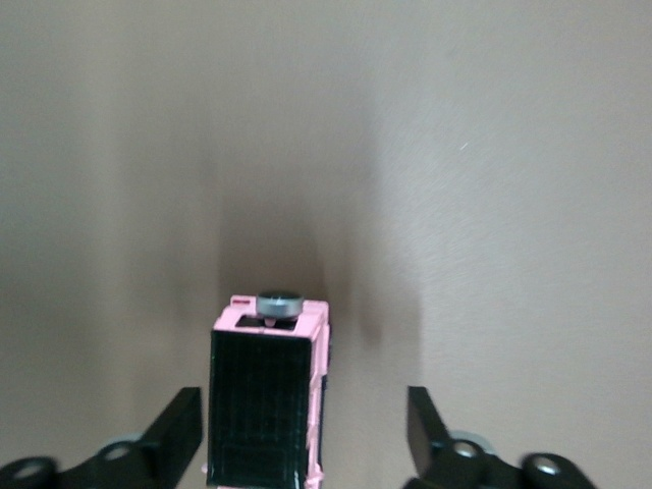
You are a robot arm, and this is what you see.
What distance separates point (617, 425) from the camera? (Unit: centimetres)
Approximately 20.0cm.
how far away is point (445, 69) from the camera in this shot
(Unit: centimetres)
Approximately 19.0cm.
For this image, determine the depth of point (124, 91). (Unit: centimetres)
Approximately 19.8cm.
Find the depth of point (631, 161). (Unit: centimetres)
Approximately 18.9cm.
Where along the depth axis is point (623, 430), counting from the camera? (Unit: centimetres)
Approximately 20.0cm.
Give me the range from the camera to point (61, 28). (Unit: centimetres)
Approximately 19.6cm.
